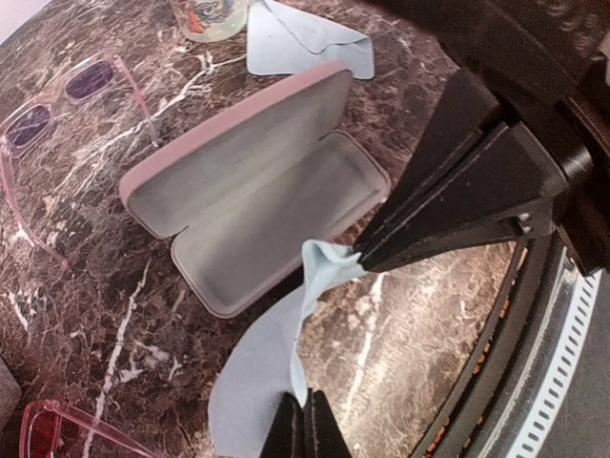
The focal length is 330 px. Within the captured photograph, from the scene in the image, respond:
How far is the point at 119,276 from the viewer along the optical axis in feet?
0.721

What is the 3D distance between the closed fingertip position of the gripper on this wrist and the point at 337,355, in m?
0.129

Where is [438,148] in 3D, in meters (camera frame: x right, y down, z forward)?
(0.043, -0.025, 0.090)

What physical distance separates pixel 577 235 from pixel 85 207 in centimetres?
31.3

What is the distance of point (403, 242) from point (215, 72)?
0.260 m

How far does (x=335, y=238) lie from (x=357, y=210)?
2.7 cm

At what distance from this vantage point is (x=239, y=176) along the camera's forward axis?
0.228 metres

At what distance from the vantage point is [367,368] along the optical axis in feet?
0.697

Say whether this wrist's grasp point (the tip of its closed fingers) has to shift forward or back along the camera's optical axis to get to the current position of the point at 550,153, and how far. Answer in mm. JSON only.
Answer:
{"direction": "back", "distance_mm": 30}

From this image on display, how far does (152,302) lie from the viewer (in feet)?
0.709

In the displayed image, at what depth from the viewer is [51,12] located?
0.316 meters

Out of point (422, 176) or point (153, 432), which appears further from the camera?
point (153, 432)

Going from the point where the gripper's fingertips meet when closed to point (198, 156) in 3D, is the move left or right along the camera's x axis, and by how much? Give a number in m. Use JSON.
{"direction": "left", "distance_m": 0.056}

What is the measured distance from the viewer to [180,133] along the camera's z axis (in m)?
0.259

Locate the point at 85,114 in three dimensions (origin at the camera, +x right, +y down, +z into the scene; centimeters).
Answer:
(-20.7, -11.3, 26.1)

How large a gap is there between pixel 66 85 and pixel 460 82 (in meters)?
0.373

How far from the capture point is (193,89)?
0.901 feet

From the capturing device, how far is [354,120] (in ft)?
0.900

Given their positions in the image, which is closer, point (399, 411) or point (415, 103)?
point (399, 411)

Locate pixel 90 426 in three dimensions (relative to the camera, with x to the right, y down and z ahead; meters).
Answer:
(-0.156, 0.148, 0.182)

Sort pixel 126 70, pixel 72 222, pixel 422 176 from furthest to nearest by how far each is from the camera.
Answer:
pixel 126 70
pixel 72 222
pixel 422 176

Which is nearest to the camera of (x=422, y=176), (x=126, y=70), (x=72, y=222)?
(x=422, y=176)

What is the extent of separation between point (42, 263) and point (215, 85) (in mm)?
221

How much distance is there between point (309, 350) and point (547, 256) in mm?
240

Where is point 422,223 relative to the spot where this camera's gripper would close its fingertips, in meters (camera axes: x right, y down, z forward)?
(0.037, -0.056, 0.006)

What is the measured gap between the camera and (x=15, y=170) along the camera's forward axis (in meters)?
0.238

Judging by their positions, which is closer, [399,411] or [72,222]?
[399,411]
